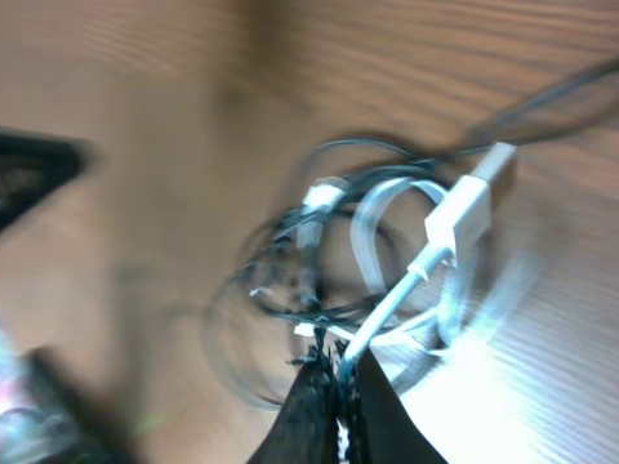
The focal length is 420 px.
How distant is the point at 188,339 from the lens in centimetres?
40.1

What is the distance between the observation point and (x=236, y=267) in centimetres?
36.4

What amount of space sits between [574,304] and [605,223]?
4.4 cm

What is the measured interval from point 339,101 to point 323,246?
0.350 ft

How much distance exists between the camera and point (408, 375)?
26.2cm

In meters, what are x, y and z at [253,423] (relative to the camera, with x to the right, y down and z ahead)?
(-0.046, 0.157, 0.345)

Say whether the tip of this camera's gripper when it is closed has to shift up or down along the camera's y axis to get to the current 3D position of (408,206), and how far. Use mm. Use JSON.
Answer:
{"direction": "up", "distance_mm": 51}

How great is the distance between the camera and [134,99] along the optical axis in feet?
1.566

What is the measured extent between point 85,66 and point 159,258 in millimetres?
305

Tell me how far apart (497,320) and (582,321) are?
0.042 m

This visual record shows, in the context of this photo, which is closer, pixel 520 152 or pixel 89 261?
pixel 520 152

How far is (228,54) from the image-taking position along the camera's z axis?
38.1 cm

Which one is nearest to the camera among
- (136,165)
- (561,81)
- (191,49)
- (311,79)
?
(561,81)

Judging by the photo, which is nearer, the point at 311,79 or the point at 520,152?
the point at 520,152

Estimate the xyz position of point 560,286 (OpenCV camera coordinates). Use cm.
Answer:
(13.1, 2.9, 21.1)

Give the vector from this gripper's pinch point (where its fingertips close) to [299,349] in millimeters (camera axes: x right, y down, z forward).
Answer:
(-11, 55, 223)

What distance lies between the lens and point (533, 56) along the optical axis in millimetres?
223

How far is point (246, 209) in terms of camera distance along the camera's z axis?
358 millimetres

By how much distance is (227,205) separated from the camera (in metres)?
0.374

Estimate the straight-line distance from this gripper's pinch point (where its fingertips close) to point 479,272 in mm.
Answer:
171

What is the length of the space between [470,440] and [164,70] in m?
0.432

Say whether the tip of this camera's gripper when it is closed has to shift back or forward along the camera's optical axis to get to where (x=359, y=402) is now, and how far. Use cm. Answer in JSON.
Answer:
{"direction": "back", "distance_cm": 2.3}

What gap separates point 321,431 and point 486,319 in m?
0.196

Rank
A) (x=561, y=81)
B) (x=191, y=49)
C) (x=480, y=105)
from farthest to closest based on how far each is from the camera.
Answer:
1. (x=191, y=49)
2. (x=480, y=105)
3. (x=561, y=81)

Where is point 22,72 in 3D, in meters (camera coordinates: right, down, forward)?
(-0.466, -0.259, 0.694)

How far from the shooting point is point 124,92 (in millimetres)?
492
